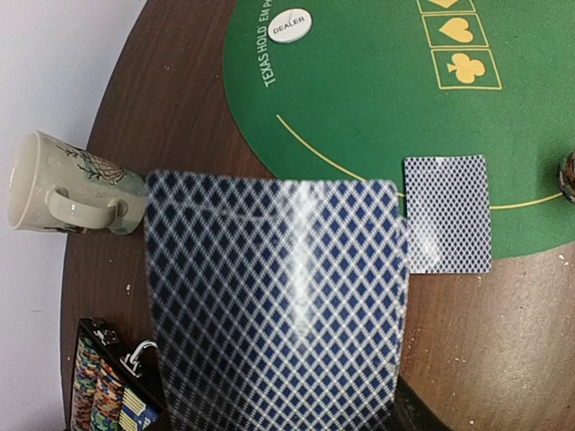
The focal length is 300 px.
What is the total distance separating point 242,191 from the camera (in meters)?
0.062

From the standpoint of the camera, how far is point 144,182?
1.019 ft

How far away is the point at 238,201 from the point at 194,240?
0.040ft

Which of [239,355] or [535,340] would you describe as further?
[535,340]

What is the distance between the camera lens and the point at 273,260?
64 mm

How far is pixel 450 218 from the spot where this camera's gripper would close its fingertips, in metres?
0.160

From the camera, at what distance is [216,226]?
5.9 centimetres

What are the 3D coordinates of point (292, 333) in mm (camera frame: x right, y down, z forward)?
(-1, 24, 64)

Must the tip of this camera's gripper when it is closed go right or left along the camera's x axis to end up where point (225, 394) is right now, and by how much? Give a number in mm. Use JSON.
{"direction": "left", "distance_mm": 17}

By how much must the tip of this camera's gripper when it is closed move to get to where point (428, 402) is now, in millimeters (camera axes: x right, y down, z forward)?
(99, 83, 93)

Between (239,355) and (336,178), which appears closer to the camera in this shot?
(239,355)

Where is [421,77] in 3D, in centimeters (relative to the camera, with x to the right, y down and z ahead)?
(10.4, -12.1, 21.6)

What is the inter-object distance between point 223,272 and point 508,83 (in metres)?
0.263

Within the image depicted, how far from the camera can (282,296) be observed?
6.4 centimetres

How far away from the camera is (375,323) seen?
67mm

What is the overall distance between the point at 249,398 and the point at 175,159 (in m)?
0.284

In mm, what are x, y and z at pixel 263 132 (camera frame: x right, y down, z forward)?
(-29, -82, 261)

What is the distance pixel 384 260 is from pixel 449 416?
202mm

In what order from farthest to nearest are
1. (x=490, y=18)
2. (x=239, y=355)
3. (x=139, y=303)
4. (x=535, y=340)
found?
(x=139, y=303) > (x=490, y=18) > (x=535, y=340) > (x=239, y=355)

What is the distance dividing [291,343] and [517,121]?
0.238 metres

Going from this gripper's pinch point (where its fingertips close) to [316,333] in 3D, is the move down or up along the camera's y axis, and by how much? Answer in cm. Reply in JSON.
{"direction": "up", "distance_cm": 2.8}

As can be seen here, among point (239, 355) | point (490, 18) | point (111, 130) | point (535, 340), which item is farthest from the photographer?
point (111, 130)

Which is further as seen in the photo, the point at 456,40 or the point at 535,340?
the point at 456,40

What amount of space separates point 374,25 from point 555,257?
0.252 meters

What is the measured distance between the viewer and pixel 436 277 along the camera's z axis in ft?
0.653

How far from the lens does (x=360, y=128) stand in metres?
0.230

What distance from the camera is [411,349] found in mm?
198
